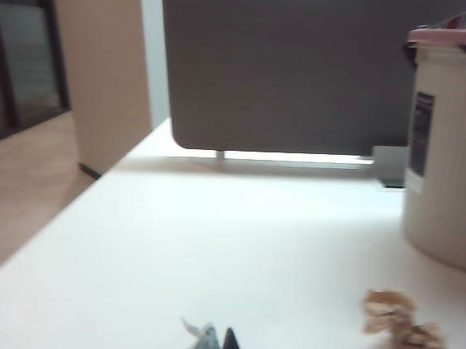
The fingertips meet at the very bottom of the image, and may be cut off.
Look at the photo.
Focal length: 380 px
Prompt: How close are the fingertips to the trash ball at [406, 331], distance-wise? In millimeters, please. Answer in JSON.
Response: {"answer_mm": 269}

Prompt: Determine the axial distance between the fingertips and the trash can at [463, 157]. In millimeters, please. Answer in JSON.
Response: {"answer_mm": 310}

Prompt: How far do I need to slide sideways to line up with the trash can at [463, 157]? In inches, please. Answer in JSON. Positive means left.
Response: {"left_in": -8.9}

